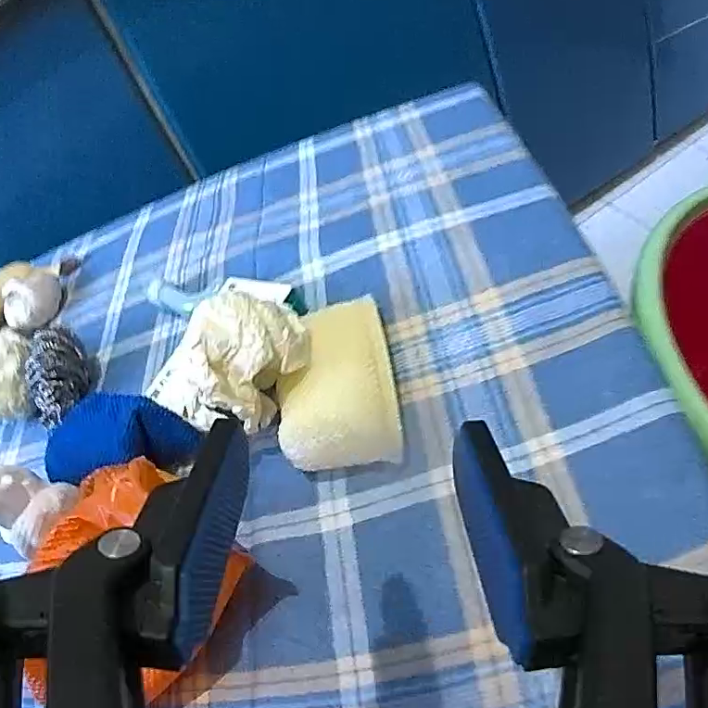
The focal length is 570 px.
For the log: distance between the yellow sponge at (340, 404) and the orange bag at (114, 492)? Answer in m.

0.098 m

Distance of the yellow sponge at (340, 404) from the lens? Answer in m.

0.230 m

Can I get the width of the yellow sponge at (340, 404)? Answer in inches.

2.0 in

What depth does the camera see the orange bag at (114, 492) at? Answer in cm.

19.0 cm

